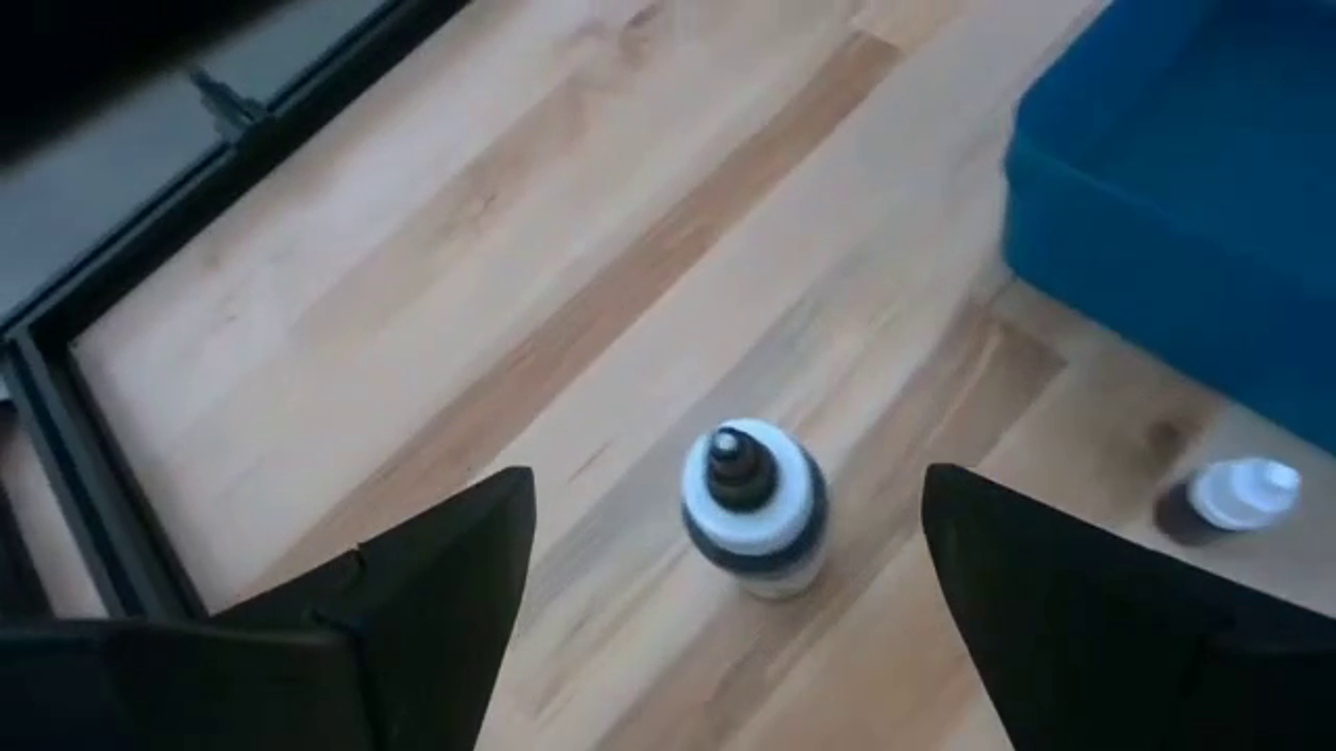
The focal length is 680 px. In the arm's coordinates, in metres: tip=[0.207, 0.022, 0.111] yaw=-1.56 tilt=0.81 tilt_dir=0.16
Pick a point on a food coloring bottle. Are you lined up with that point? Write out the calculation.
Food coloring bottle: at (752, 507)
Spot straight below the gripper: (750, 545)
Error right in the picture ≈ 0.001 m
Error up in the picture ≈ 0.007 m
Picture right, in the arm's axes = (cos(yaw), sin(yaw)) = (cos(-1.56), sin(-1.56)) = (0.011, -1.000)
Picture up, in the arm's axes = (-sin(yaw), cos(yaw)) = (1.000, 0.011)
Move = error right × picture right + error up × picture up = 0.001 × (0.011, -1.000) + 0.007 × (1.000, 0.011) = (0.007, -0.001) m
Target = tip + move = (0.207, 0.022) + (0.007, -0.001) = (0.214, 0.021) m
Length of the move = √(0.007² + (-0.001)²) = 0.007 m
Lined up (within 0.02 m)? 0.007 < 0.02, so yes
